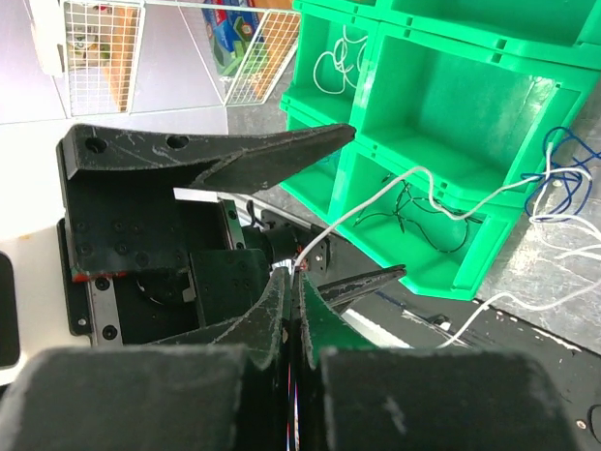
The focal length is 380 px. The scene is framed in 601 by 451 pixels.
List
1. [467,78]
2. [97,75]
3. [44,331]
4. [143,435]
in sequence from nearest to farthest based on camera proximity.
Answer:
[143,435]
[44,331]
[467,78]
[97,75]

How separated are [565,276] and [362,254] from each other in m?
0.267

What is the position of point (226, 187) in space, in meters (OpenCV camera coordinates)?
(-0.037, -0.019, 0.192)

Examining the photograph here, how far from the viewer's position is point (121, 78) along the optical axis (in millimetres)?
509

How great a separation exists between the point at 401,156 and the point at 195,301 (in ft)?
0.895

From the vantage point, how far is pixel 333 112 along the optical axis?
18.40 inches

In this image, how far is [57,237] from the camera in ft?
0.501

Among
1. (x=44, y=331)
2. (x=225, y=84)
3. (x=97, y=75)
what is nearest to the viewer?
(x=44, y=331)

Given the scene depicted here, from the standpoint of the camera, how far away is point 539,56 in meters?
0.274

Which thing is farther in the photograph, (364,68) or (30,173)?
(30,173)

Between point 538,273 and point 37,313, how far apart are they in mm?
415

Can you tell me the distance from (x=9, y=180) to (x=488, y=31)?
0.761 m

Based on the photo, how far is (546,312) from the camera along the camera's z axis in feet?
1.254

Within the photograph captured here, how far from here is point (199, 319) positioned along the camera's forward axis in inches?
6.90

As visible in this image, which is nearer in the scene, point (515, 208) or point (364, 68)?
point (515, 208)

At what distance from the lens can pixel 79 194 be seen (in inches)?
5.93

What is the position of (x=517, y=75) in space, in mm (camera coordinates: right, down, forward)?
(200, -138, 349)

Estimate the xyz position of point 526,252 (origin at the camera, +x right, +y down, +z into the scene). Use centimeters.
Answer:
(23.0, 2.7, 38.3)

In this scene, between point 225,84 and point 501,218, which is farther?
point 225,84

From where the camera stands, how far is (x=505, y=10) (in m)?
0.341

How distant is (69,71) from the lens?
1.603 feet

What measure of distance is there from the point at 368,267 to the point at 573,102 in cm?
33.9

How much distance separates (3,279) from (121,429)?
145mm
